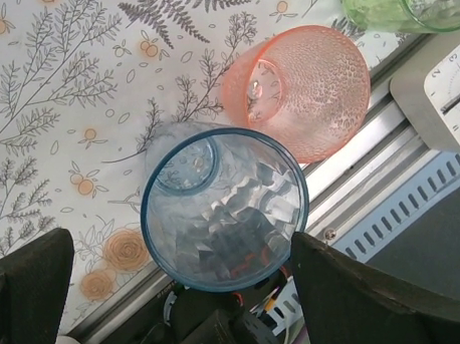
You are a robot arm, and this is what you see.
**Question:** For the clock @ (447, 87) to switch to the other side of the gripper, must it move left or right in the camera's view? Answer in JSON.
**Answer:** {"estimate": "left"}

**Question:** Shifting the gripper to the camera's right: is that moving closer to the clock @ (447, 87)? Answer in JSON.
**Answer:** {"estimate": "yes"}

